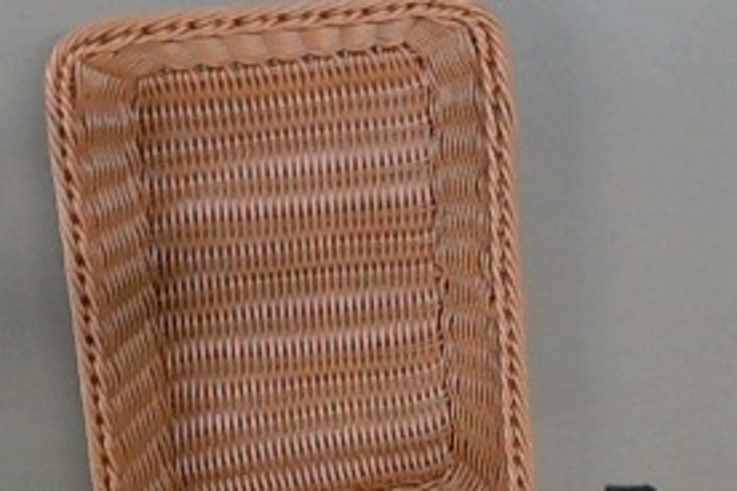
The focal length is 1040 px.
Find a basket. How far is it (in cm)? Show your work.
Pixel: (289, 220)
Endpoints: (77, 323), (516, 285)
Apparent size = √((516 - 77)² + (323 - 285)²) = 441 px
Real size ≈ 23.5 cm
Distance from the camera = focal length · real size / apparent size = 1040 · 23.5 / 441 = 55.4 cm
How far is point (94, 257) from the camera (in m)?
0.552
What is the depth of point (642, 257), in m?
0.621
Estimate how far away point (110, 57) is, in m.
0.555
